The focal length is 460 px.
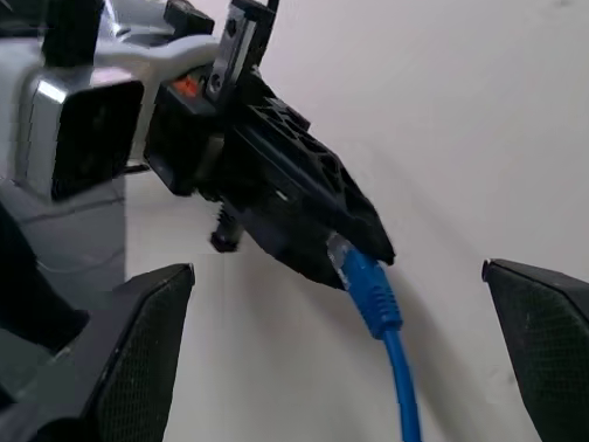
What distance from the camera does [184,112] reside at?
0.163 m

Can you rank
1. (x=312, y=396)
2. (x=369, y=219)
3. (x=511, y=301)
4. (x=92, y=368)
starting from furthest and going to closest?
(x=312, y=396) → (x=369, y=219) → (x=511, y=301) → (x=92, y=368)

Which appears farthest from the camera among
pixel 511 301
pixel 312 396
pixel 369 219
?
pixel 312 396

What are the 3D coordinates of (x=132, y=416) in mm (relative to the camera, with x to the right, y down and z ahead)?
(-24, 29, 66)

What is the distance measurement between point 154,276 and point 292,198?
77 millimetres

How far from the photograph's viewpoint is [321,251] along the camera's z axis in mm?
159

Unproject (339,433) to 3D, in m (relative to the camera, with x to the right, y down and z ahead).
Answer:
(0.018, 0.085, 0.183)

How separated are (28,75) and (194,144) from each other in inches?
2.14

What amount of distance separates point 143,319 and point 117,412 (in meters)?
0.015

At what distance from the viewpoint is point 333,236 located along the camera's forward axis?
15.3cm

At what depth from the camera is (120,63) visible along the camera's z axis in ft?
0.533

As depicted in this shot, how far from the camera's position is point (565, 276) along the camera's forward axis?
81 mm

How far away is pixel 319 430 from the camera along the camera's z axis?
18.5 cm

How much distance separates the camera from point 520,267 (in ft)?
0.298

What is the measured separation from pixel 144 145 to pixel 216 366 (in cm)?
11.0

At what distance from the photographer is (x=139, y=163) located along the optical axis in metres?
0.183

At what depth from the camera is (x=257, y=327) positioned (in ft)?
0.753

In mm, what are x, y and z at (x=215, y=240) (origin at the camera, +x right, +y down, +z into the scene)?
(-39, 10, 227)

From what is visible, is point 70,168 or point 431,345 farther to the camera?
point 431,345

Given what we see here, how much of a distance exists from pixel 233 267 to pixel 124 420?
19.9 cm

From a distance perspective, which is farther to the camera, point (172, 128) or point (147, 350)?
point (172, 128)
